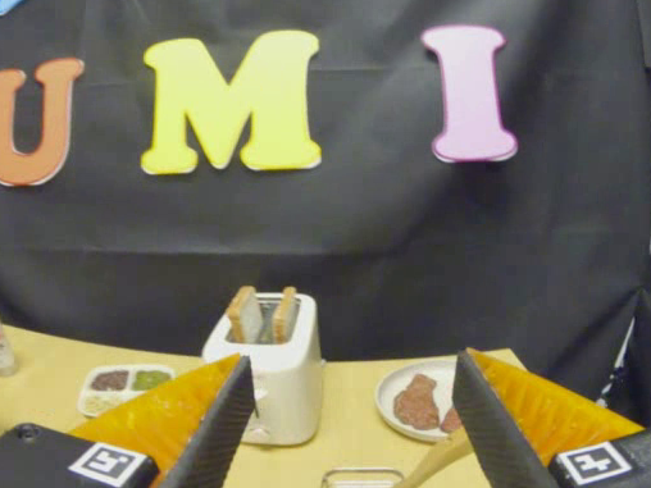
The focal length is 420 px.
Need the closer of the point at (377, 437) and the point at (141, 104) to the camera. the point at (377, 437)
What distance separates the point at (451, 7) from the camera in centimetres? approx. 67.4 cm
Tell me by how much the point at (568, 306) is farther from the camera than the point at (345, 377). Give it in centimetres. approx. 14.3 cm
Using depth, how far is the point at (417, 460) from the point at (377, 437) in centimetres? approx. 6.8 cm
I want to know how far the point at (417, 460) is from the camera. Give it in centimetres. approx. 43.4 cm
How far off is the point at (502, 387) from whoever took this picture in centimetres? approx. 11.4 cm
